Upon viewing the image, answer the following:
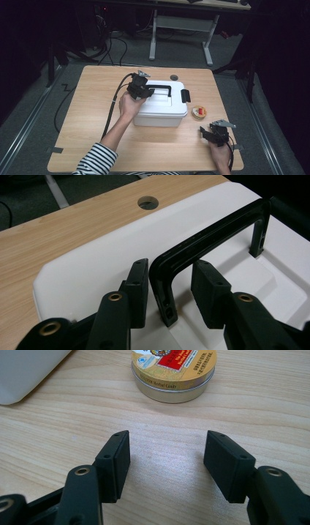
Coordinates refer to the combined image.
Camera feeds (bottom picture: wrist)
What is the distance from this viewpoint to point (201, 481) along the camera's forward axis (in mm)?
102

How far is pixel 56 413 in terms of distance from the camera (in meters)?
0.132

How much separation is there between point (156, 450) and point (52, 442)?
0.255 ft

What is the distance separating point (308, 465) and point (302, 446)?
15mm

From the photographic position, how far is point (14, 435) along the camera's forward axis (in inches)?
4.78

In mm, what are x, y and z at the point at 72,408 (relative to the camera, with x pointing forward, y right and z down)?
(133, -69, -24)

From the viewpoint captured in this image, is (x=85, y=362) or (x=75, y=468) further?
(x=85, y=362)

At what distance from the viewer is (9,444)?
0.118 m

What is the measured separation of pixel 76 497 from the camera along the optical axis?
50 millimetres

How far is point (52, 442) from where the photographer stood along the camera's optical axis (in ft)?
0.386

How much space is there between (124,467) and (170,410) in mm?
68

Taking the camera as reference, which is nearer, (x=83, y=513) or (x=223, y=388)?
(x=83, y=513)

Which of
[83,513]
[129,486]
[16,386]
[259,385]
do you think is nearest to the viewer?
[83,513]

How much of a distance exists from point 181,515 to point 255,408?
0.342ft

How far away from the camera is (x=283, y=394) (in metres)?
0.138

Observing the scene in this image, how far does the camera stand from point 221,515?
0.302ft

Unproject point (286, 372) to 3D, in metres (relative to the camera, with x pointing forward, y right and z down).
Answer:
(0.152, 0.127, -0.063)

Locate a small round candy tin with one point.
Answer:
(173, 375)
